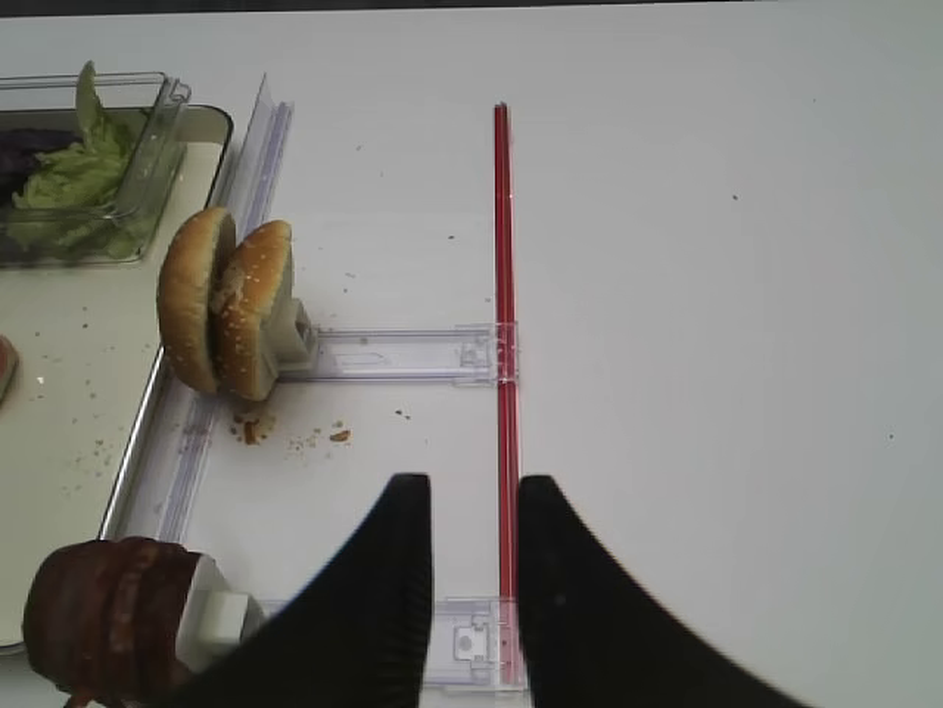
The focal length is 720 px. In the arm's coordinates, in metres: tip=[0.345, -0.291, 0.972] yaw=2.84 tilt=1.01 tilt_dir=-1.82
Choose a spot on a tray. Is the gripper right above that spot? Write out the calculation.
Tray: pixel (80, 325)
Where the gripper would land: (509, 702)
Error right in the picture ≈ -0.237 m
Error up in the picture ≈ 0.194 m
Picture right, in the arm's axes = (cos(yaw), sin(yaw)) = (cos(2.84), sin(2.84)) = (-0.955, 0.297)
Picture up, in the arm's axes = (-sin(yaw), cos(yaw)) = (-0.297, -0.955)
Move = error right · picture right + error up · picture up = -0.237 · (-0.955, 0.297) + 0.194 · (-0.297, -0.955) = (0.169, -0.256) m
Target = tip + move = (0.345, -0.291) + (0.169, -0.256) = (0.514, -0.547) m
Length of the move = √(0.169² + (-0.256)²) = 0.307 m
Lined up (within 0.02 m)? 0.307 ≥ 0.02, so no
